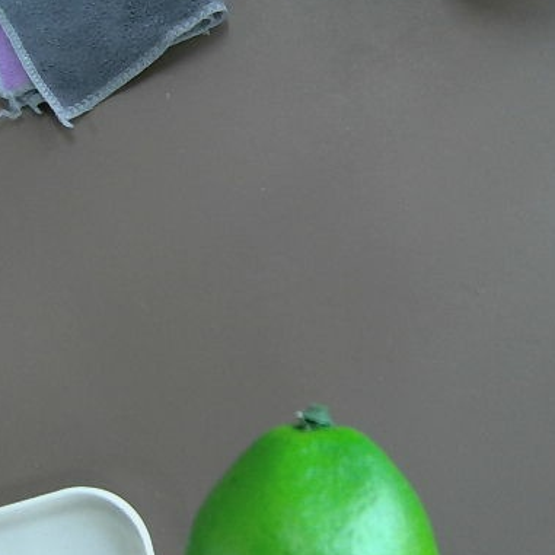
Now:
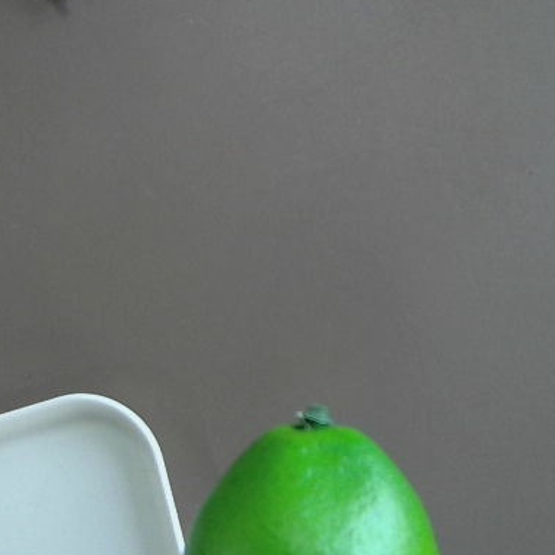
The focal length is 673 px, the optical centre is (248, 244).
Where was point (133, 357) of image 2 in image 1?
[126, 451]
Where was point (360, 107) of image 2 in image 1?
[327, 230]
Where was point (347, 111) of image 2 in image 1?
[316, 234]
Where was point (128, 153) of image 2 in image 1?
[125, 268]
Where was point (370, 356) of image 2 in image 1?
hidden
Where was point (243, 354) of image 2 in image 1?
[222, 452]
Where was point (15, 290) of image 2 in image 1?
[26, 389]
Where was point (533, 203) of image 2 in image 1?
[479, 321]
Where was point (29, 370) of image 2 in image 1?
[38, 460]
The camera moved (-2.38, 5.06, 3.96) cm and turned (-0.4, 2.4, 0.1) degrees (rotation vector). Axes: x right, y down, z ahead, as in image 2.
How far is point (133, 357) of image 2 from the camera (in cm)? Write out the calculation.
Same point in image 1: (126, 451)
Lens distortion: small
Corrected for the turn = (126, 451) rotated by (0.4, -2.4, -0.1) degrees = (97, 448)
Parallax in y = 448 - 357 = 91 px
Pixels from centre = 448 - 244 = 204 px
Depth = (focal length × move down - pixels from centre × move ahead) / parallax = (673 × 5.06 - 204 × 3.96) / 91 = (3405.38 - 807.84) / 91 = 2597.54 / 91 = 28.5 cm
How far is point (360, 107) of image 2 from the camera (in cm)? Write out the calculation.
Same point in image 1: (327, 230)
Lens distortion: small
Corrected for the turn = (327, 230) rotated by (0.4, -2.4, -0.1) degrees = (299, 225)
Parallax in y = 225 - 107 = 118 px
Pixels from centre = 225 - 244 = -19 px
Depth = (focal length × move down - pixels from centre × move ahead) / parallax = (673 × 5.06 - (-19) × 3.96) / 118 = (3405.38 - (-75.24)) / 118 = 3480.62 / 118 = 29.5 cm
